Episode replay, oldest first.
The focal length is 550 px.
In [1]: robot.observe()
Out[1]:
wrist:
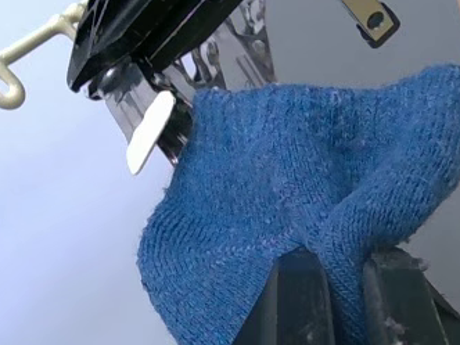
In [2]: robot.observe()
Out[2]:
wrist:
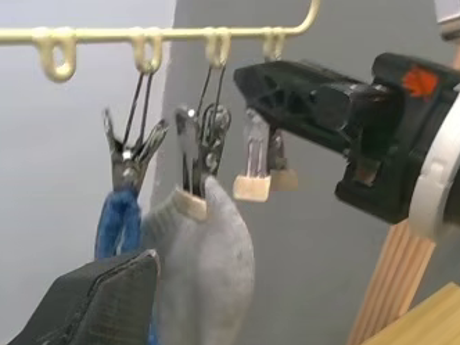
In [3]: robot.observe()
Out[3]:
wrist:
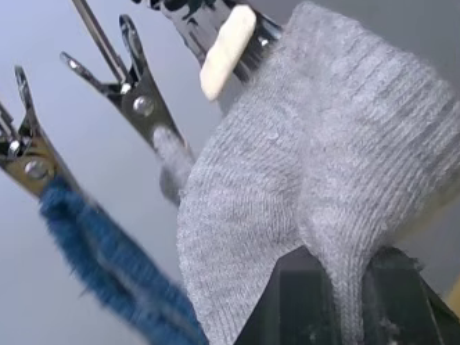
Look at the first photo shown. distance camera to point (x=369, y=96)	12.1 cm
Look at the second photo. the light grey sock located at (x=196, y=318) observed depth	24.3 cm
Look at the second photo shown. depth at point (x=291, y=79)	21.2 cm
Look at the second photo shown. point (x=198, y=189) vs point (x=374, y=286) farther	point (x=374, y=286)
